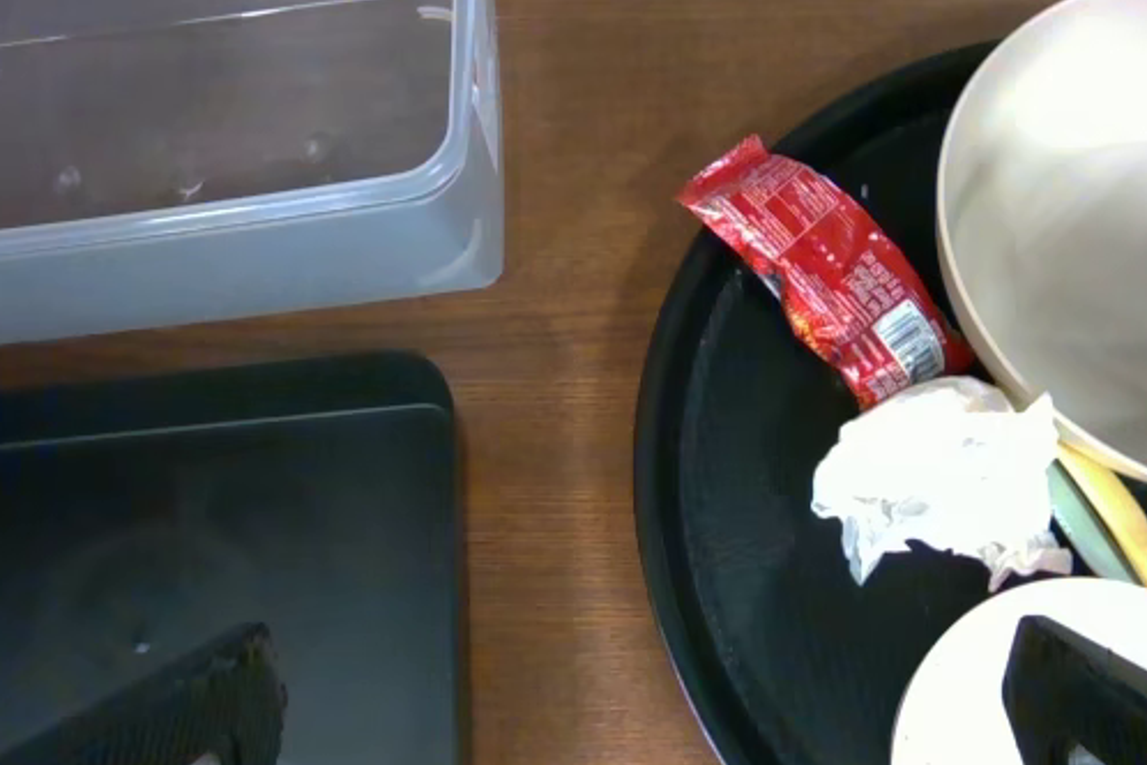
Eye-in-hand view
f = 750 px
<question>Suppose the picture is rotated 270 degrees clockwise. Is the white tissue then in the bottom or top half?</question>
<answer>top</answer>
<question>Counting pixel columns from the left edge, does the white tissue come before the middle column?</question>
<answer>no</answer>
